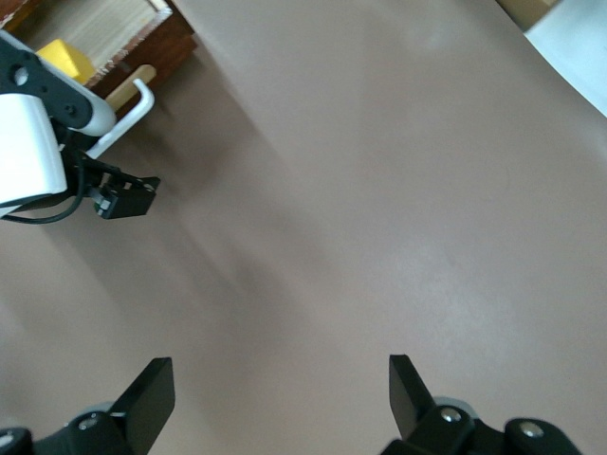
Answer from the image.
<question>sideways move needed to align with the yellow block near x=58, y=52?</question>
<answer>26.2 cm to the left</answer>
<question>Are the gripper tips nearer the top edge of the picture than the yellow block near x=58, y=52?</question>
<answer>no</answer>
